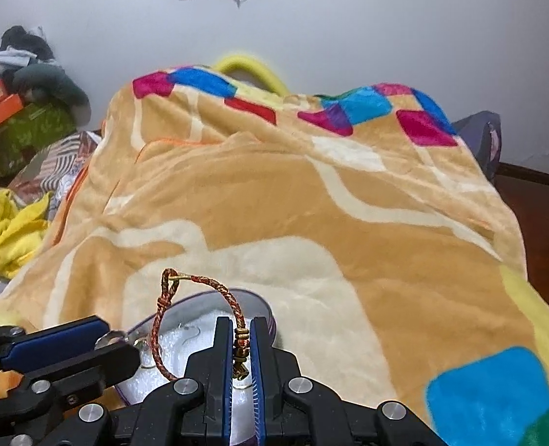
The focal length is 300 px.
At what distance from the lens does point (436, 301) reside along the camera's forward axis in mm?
182

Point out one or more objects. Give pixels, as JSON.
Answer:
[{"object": "tin", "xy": [265, 311]}, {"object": "red braided bracelet", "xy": [191, 315]}]

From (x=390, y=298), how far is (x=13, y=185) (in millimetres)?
1251

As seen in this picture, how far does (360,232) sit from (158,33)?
141.9 centimetres

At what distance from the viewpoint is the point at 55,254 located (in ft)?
0.890

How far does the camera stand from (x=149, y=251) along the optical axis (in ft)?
0.785

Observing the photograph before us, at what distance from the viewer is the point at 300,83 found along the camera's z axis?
1.285 m

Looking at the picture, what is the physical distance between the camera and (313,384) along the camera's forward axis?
7.7cm

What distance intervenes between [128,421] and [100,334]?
0.080 meters

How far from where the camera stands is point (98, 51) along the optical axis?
3.900ft

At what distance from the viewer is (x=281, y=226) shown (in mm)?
239

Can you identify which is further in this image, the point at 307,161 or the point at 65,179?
the point at 65,179

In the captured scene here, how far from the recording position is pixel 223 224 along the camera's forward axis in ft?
0.803

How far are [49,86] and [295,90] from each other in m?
1.269

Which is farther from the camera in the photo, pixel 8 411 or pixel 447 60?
pixel 447 60

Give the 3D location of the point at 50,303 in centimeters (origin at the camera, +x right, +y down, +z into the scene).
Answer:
(-18.0, 6.2, 18.9)

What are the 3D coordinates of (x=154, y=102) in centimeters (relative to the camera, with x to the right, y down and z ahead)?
(-21.9, -23.3, 50.8)

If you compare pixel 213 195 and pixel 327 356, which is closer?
pixel 327 356
